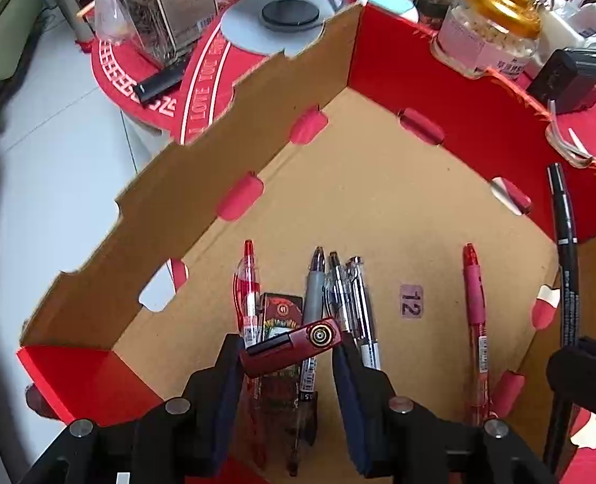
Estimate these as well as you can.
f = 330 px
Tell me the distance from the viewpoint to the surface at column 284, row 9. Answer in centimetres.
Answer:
approx. 28.8 centimetres
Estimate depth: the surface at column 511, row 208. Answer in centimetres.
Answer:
approx. 22.6 centimetres
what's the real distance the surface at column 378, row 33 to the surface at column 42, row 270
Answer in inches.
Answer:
approx. 33.8 inches
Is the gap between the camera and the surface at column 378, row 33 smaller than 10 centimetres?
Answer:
nope
